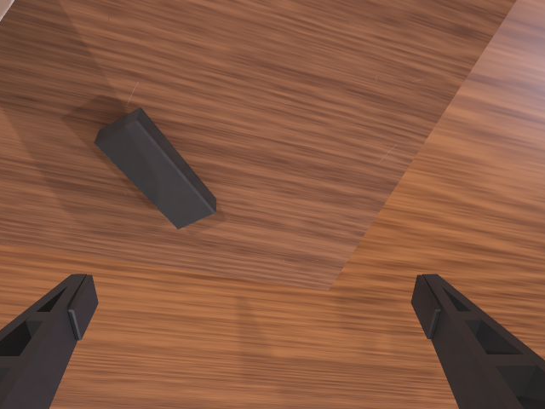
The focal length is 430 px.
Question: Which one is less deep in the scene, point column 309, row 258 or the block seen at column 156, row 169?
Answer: The block seen at column 156, row 169

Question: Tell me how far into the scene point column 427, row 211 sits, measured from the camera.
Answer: Around 0.300 m

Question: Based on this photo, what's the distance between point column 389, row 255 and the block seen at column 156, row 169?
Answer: Around 0.186 m

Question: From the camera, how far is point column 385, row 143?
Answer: Around 0.258 m

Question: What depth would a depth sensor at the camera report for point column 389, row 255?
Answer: Around 0.328 m

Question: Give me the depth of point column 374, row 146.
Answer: Around 0.259 m

